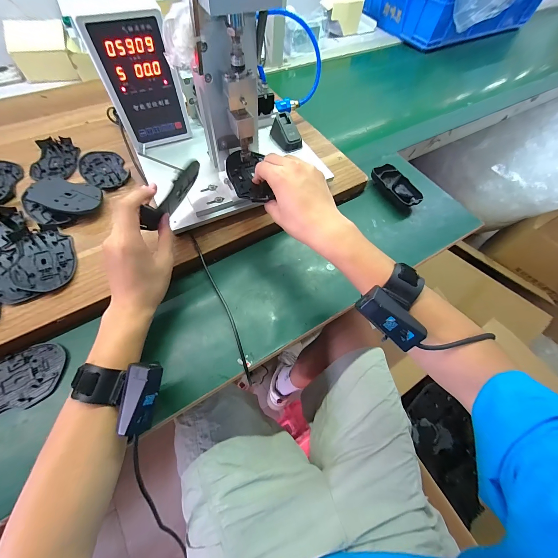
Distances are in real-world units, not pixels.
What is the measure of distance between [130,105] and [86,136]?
179 millimetres

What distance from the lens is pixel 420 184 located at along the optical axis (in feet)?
1.733

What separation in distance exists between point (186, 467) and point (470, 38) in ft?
4.788

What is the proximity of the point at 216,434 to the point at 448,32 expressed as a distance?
1291 millimetres

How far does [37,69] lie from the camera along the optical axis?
2.018 ft

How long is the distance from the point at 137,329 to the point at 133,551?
96.0 cm

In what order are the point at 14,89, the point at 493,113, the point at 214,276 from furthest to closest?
the point at 493,113, the point at 14,89, the point at 214,276

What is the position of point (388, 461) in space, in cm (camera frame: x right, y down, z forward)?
(19.3, 32.1, 44.3)

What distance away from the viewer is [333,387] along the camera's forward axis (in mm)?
528

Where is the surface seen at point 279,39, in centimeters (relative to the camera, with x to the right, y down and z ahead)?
(0.0, -65.2, 68.5)

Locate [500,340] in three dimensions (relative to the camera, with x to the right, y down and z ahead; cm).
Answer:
(76.8, 21.4, 87.2)

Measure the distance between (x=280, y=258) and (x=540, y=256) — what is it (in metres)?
1.283

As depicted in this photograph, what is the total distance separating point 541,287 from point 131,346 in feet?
5.039

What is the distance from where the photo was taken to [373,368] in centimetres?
50.6

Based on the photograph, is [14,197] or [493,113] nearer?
[14,197]

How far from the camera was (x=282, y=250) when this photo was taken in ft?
1.430

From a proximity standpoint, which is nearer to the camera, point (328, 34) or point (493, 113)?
point (493, 113)

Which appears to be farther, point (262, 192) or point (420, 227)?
point (420, 227)

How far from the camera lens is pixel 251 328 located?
0.372 metres

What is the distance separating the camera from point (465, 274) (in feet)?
3.313

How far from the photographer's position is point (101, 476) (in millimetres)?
254

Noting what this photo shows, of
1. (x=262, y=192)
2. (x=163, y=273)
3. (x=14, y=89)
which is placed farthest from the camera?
(x=14, y=89)

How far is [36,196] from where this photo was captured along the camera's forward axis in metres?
0.392
